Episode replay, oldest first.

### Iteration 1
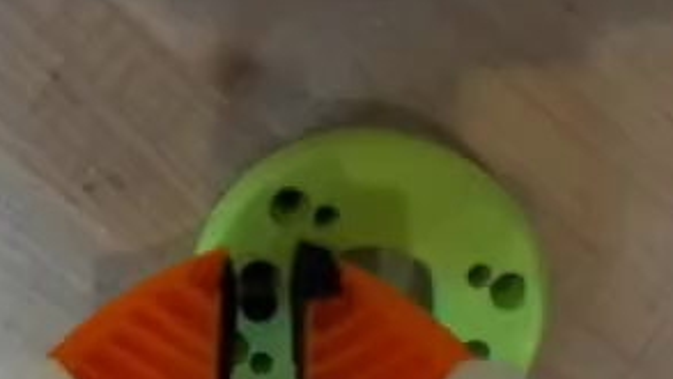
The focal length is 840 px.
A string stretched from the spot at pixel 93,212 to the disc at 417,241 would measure 8.4 cm.
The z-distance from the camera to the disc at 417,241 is 21.3 cm.
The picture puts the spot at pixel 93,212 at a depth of 21.6 cm.

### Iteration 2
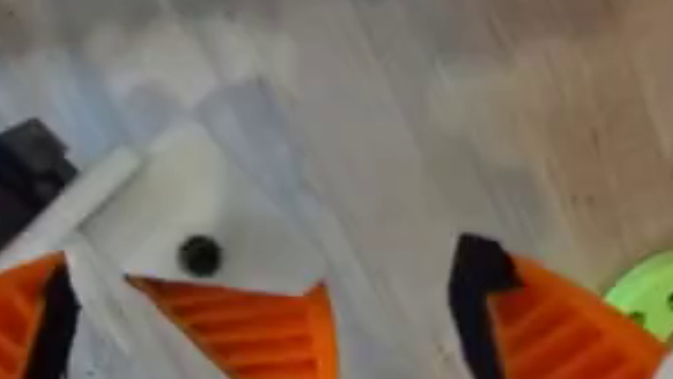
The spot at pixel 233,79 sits 37.0 cm from the camera.
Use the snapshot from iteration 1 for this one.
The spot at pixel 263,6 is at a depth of 21.4 cm.
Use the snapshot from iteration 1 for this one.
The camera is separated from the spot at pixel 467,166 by 21.5 cm.

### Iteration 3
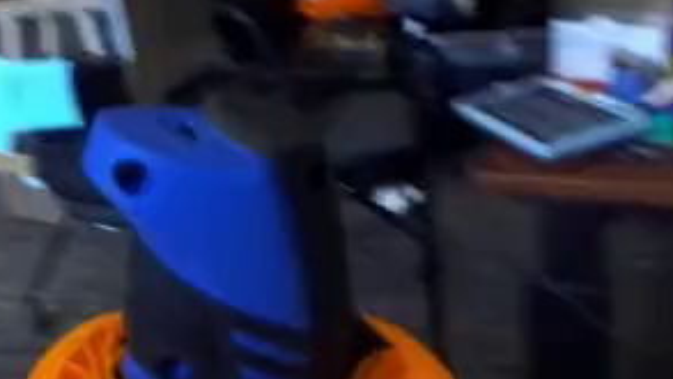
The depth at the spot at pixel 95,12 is 234.7 cm.

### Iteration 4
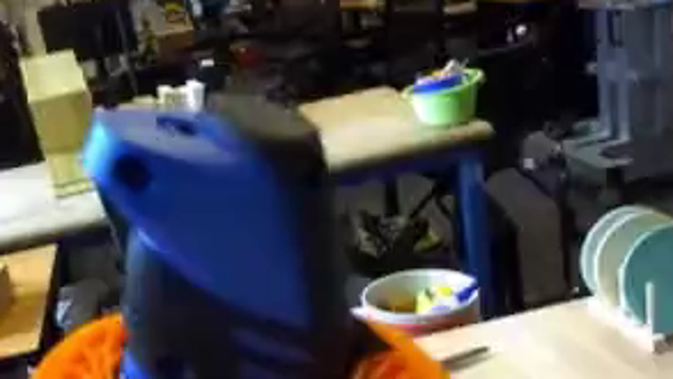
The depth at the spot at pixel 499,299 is 210.0 cm.

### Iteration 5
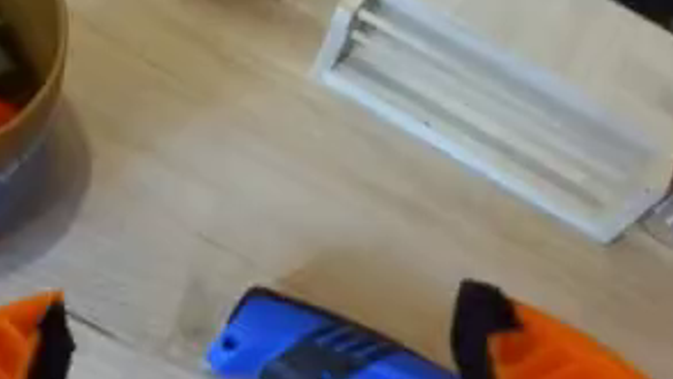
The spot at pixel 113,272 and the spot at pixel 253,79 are 14.2 cm apart.

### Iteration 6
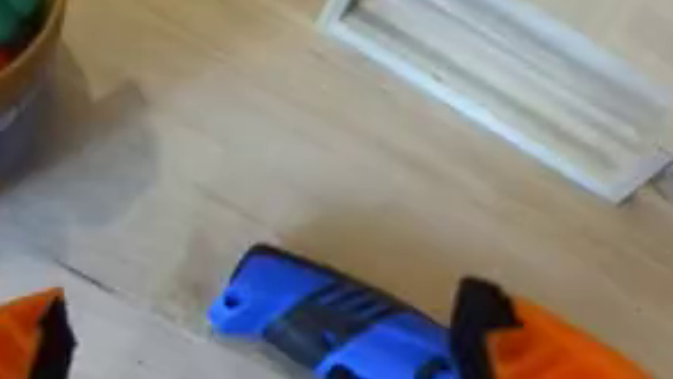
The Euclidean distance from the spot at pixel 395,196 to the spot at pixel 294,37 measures 10.3 cm.
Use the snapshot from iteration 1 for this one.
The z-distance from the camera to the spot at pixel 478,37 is 22.3 cm.
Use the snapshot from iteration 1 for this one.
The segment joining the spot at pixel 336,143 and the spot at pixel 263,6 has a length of 3.9 cm.
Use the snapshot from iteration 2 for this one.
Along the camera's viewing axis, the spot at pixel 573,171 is 38.4 cm out.
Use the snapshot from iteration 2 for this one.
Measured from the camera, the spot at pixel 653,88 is 37.9 cm away.
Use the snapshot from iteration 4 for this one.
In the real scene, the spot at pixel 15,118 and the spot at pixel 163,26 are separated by 117.6 cm, point to point.
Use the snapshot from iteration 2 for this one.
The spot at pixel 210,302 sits 21.1 cm from the camera.
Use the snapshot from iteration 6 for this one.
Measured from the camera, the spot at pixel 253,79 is 43.3 cm away.
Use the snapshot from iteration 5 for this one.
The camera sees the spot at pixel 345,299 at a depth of 40.4 cm.
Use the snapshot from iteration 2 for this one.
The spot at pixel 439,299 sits 39.3 cm from the camera.
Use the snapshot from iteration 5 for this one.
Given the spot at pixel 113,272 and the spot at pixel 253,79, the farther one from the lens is the spot at pixel 253,79.
